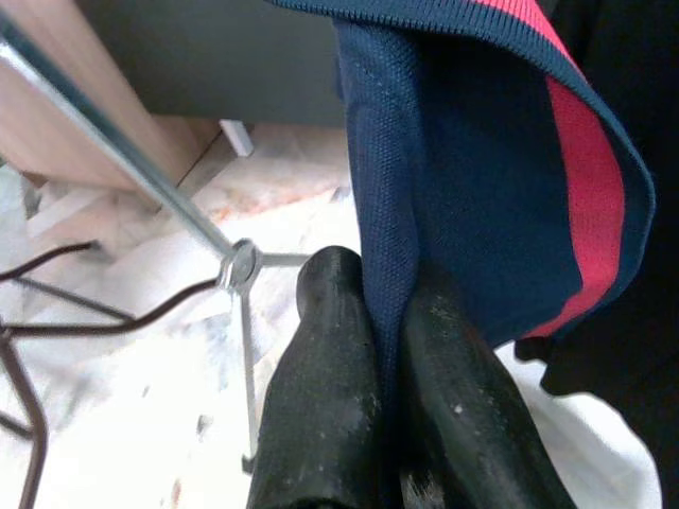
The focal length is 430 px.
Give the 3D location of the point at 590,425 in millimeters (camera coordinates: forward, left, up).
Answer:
(677, -391, -270)

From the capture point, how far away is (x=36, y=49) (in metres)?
0.354

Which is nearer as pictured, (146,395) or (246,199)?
(146,395)

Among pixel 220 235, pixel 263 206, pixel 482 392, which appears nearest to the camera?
pixel 482 392

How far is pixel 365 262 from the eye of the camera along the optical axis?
2.80 inches

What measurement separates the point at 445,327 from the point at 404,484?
0.024 m

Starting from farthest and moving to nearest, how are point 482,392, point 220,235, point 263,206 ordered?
point 263,206
point 220,235
point 482,392

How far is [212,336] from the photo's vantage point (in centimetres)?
90.9

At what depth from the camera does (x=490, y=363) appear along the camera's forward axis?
60mm

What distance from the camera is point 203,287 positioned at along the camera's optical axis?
0.919 meters

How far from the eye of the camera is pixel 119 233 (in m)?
1.182

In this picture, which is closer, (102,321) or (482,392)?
(482,392)

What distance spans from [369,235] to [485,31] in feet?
0.119

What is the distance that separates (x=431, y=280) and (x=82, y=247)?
128.8cm

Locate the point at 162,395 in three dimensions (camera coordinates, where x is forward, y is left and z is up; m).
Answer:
(0.855, 0.358, -0.278)

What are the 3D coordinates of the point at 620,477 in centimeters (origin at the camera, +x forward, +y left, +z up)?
(62.8, -40.5, -32.5)

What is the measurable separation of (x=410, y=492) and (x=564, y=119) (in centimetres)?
7.6

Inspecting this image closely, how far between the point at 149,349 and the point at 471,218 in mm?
954

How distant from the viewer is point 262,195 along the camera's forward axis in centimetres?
115.4

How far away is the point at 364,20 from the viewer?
0.067 meters

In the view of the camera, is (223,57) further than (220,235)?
Yes

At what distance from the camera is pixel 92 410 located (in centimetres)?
87.0
